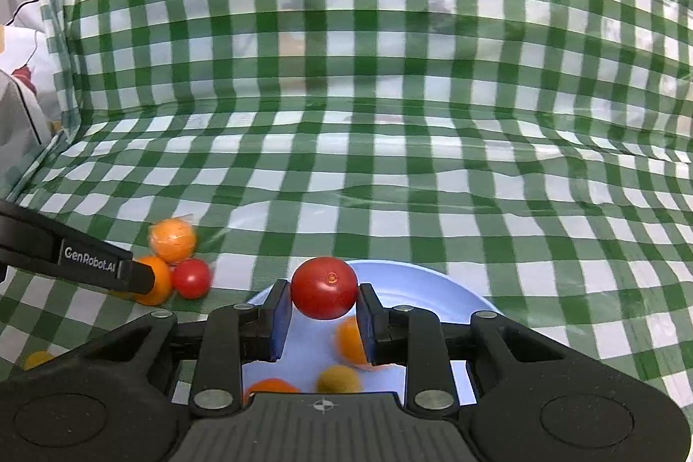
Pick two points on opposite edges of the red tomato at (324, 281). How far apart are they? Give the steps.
Actual span ≈ 2.4 cm
Endpoints: (324, 257), (324, 319)
Apparent span = 319 − 257 = 62 px
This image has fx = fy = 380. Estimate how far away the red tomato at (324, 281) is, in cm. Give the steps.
Distance = focal length × actual span ÷ apparent span = 380 × 2.4 ÷ 62 = 14.7 cm
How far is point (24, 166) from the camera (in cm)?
37.9
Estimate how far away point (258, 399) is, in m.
0.058
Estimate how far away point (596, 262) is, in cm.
25.9
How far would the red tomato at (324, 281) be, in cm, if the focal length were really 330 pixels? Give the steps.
Distance = focal length × actual span ÷ apparent span = 330 × 2.4 ÷ 62 = 12.8 cm
